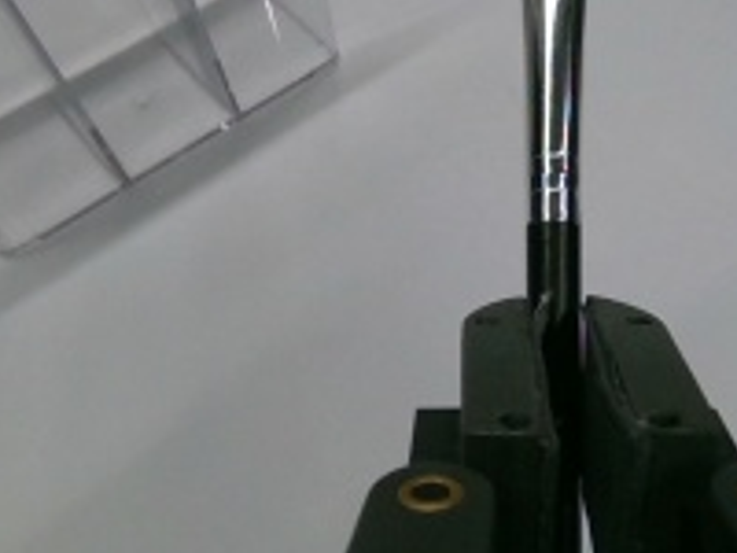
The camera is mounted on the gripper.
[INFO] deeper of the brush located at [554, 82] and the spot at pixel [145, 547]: The spot at pixel [145, 547]
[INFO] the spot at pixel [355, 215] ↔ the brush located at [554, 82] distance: 16 cm
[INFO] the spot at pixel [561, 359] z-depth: 9 cm
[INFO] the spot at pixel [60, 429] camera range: 22 cm
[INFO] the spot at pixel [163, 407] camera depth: 22 cm
